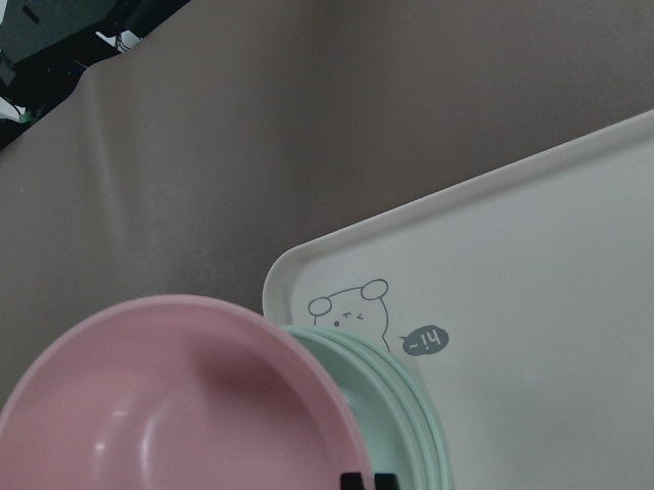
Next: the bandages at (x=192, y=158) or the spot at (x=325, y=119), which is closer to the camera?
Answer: No bandages in this image
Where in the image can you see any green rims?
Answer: (x=413, y=407)
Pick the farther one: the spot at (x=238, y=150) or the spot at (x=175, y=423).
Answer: spot at (x=238, y=150)
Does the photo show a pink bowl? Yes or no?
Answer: Yes
